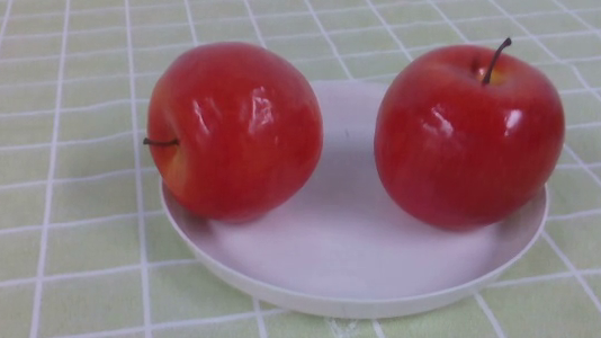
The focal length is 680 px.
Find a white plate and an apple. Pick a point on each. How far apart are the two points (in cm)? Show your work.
White plate: pixel (337, 252), depth ≈ 31.9 cm
Apple: pixel (469, 134), depth ≈ 27.6 cm
Offset in the image plane ≈ 6.7 cm
Depth offset = 31.9 - 27.6 = 4.3 cm
Straight-line distance = √(offset in the image plane² + depth offset²) = √(6.7² + 4.3²) = 8.0 cm
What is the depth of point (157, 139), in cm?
30.6
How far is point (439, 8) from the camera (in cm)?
52.5
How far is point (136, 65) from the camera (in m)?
0.47
